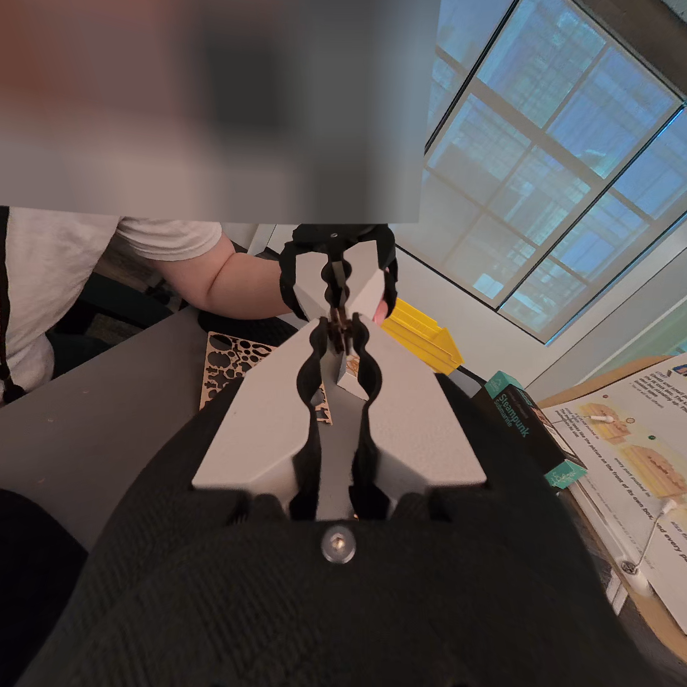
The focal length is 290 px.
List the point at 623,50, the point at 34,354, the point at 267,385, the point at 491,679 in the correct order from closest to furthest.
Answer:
1. the point at 491,679
2. the point at 267,385
3. the point at 34,354
4. the point at 623,50

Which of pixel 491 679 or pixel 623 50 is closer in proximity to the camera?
pixel 491 679

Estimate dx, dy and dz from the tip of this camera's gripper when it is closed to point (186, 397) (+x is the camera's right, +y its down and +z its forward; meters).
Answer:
(-0.184, 0.077, 0.187)

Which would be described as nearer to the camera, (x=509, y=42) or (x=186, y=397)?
(x=186, y=397)

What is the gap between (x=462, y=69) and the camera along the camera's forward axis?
2350mm

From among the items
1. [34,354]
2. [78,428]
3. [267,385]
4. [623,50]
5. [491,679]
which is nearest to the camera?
[491,679]

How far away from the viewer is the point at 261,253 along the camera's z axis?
2998 mm

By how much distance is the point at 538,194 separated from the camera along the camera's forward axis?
104.56 inches

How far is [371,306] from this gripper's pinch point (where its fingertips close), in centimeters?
3.1

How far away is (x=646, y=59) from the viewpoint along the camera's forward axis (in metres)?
2.181

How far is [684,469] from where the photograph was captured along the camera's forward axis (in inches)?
12.80

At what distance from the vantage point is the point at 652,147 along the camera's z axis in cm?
241.5

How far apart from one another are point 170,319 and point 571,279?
143.29 inches

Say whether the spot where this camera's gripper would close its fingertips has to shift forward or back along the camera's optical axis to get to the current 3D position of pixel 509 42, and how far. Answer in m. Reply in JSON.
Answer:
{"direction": "forward", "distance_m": 2.091}

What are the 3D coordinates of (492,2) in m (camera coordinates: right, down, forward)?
(1.113, -2.554, 2.158)

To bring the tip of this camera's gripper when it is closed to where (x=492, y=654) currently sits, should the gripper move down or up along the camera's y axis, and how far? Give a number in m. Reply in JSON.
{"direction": "down", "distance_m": 0.055}

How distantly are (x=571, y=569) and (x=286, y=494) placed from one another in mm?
59

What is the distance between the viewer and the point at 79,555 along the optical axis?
0.615 feet

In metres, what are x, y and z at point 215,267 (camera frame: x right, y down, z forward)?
(-0.188, -0.111, 0.422)

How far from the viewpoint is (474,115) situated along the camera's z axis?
246.7 cm

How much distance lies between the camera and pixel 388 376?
95 millimetres

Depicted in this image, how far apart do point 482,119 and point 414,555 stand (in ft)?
10.923

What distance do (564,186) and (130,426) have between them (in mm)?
3538

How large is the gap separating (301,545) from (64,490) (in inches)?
11.01

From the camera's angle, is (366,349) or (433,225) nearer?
(366,349)

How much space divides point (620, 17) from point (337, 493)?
3625 millimetres

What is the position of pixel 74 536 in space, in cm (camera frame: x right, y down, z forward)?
(-19.1, 13.7, 20.5)
